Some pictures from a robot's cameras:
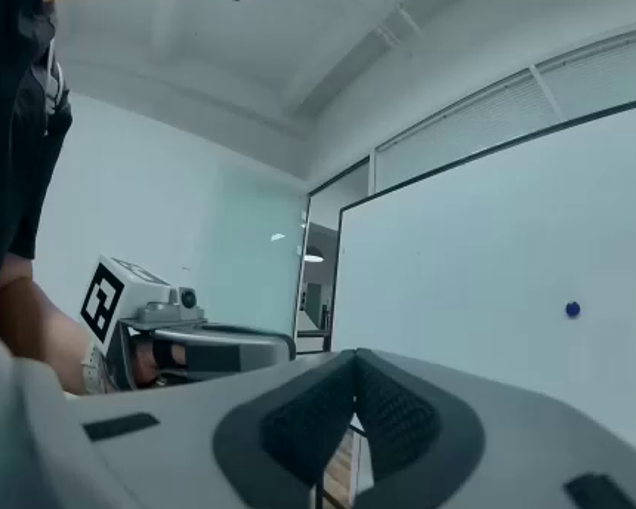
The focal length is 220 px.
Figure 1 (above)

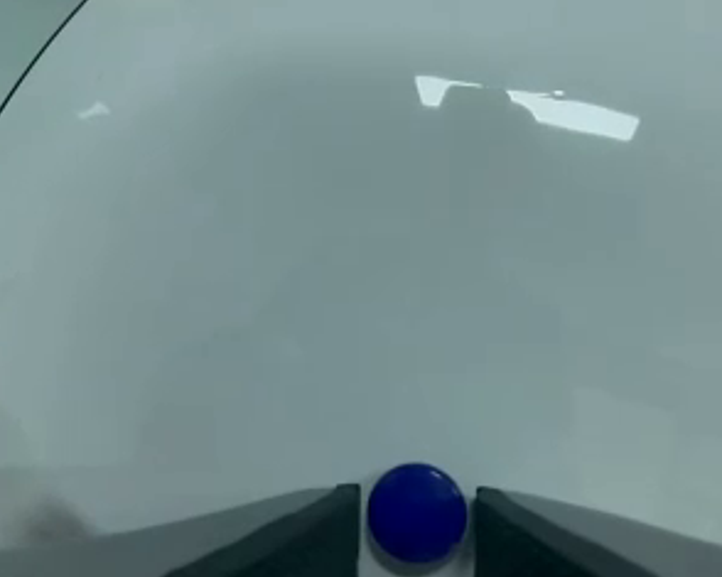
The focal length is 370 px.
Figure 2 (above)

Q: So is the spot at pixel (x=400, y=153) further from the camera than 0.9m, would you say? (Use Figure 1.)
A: yep
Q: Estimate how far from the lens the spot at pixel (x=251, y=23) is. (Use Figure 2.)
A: approximately 0.23m
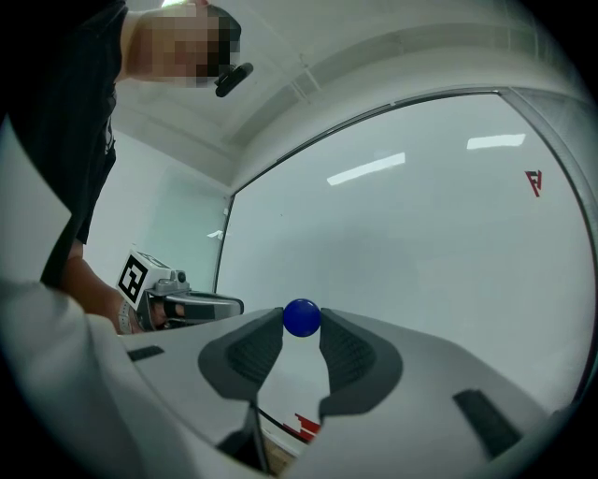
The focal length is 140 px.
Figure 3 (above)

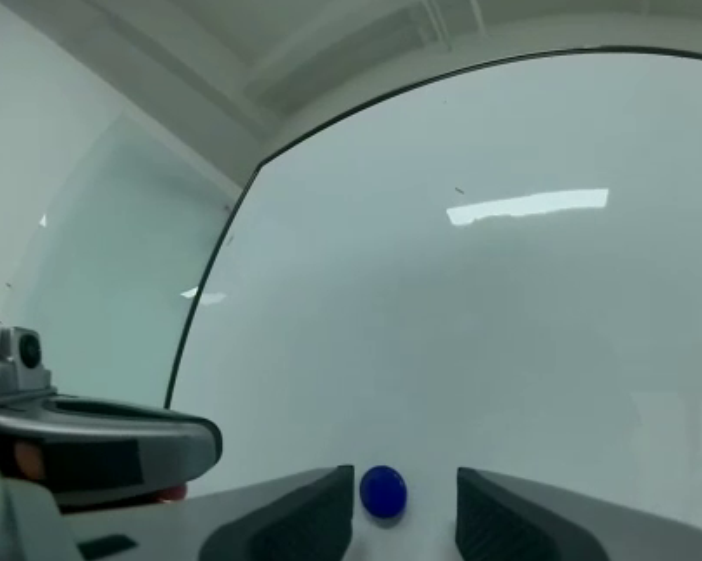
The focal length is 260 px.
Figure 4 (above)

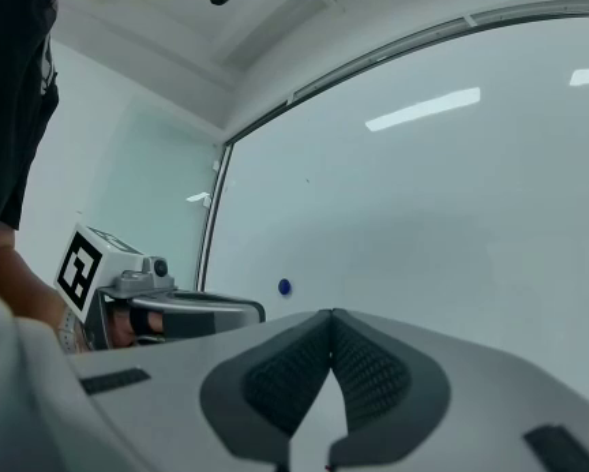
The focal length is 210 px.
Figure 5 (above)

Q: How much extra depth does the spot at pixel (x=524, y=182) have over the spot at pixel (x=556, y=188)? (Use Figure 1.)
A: approximately 0.07m
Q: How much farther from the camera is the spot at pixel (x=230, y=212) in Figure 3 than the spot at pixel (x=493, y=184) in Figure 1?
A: 0.24m
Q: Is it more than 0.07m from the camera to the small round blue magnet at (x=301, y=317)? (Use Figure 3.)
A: yep
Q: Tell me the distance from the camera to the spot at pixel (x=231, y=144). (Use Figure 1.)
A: approximately 2.10m
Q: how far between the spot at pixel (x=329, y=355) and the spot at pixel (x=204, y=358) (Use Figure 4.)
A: approximately 0.23m
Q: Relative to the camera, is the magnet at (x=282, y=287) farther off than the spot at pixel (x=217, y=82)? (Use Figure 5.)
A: nope
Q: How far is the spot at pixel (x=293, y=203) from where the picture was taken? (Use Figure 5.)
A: approximately 0.43m
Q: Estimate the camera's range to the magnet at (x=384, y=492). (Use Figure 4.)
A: approximately 0.11m
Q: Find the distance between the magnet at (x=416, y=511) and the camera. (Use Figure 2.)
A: approximately 0.10m
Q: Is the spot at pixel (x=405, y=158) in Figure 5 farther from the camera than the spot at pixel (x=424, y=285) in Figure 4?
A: yep
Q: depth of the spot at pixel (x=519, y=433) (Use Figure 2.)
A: approximately 0.11m
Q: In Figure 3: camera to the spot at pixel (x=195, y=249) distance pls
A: approximately 1.40m
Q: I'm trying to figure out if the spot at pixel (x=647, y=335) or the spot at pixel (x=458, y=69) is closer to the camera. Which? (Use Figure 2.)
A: the spot at pixel (x=647, y=335)
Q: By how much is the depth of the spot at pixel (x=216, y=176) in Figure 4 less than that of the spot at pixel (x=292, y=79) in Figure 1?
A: 0.48m
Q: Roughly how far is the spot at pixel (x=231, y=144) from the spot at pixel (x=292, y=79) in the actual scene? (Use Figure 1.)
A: approximately 1.05m
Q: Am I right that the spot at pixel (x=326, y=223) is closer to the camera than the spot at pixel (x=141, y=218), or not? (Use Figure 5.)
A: yep
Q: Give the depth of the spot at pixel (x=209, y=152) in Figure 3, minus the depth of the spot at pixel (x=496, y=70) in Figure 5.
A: 1.73m
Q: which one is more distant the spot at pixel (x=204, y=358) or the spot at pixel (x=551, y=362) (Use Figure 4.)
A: the spot at pixel (x=204, y=358)
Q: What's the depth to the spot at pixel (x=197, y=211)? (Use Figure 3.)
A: approximately 1.48m
